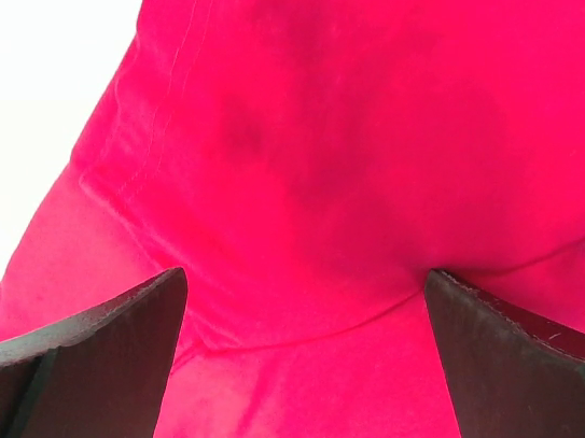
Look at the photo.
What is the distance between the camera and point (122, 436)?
10.1 cm.
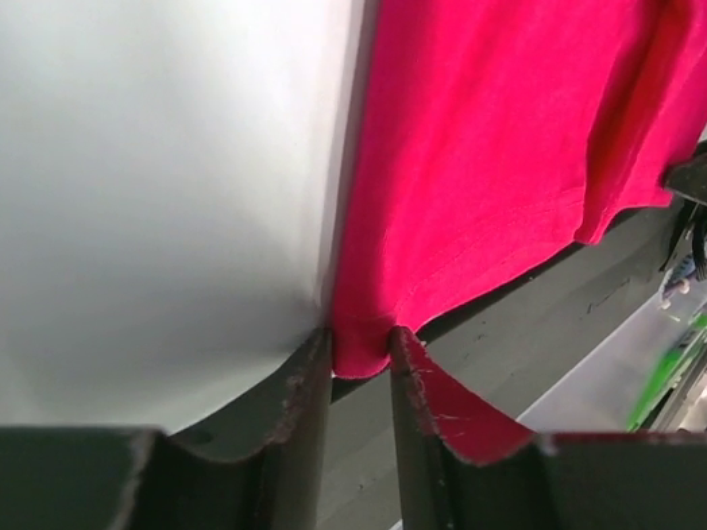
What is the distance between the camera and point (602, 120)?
20.3 cm.
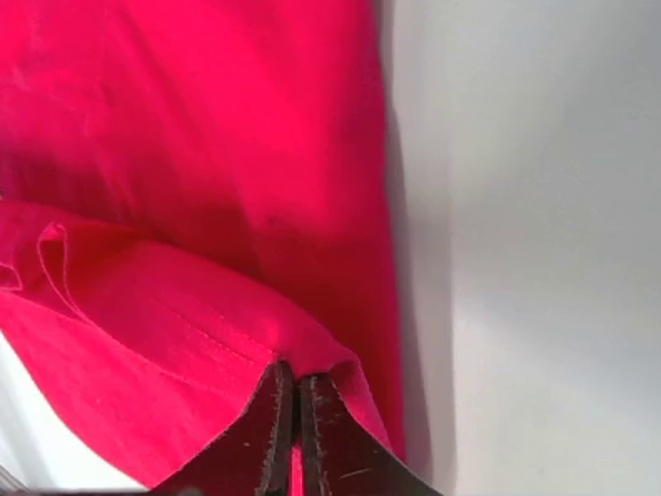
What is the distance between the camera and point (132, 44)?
19.5 cm.
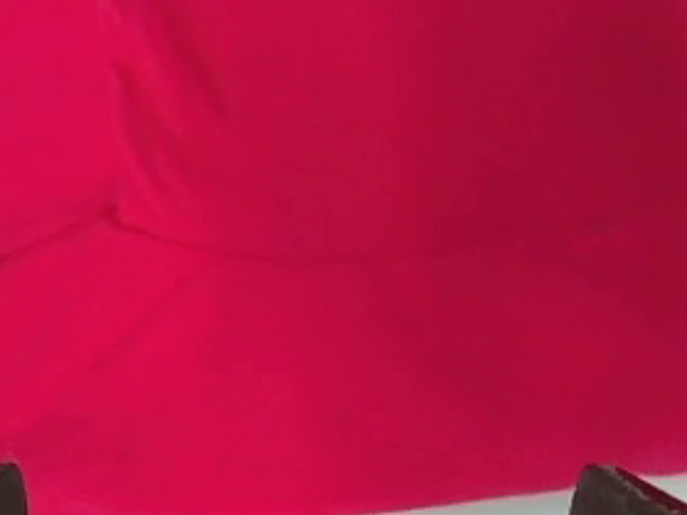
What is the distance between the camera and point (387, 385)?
29.9 cm.
